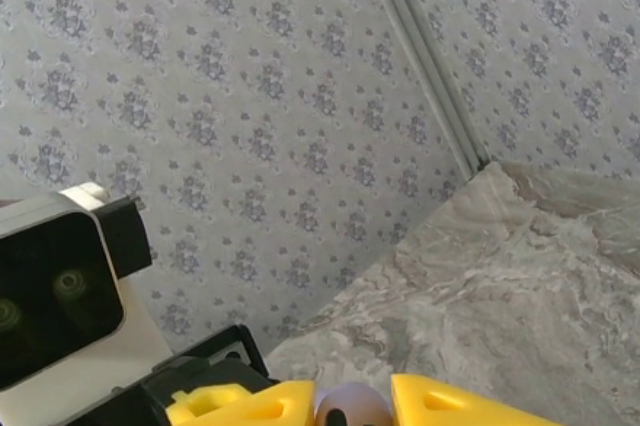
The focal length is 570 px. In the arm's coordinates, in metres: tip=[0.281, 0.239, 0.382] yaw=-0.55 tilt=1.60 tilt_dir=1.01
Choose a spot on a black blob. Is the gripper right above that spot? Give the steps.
Black blob: at (336, 422)
Where the gripper would land: (353, 404)
Offset right in the image ≈ -0.002 m
Offset up in the image ≈ -0.007 m
Image right, in the arm's axes = (cos(yaw), sin(yaw)) = (cos(-0.55), sin(-0.55)) = (0.853, -0.523)
Image up, in the arm's axes = (-sin(yaw), cos(yaw)) = (0.523, 0.853)
Move = offset right × image right + offset up × image up = -0.002 × (0.853, -0.523) + (-0.007) × (0.523, 0.853) = (-0.005, -0.005) m
Goal = tip + move = (0.281, 0.239) + (-0.005, -0.005) = (0.276, 0.234) m
Distance to move = √((-0.005)² + (-0.005)²) = 0.007 m
Lined up (within 0.02 m)? 0.007 < 0.02, so yes
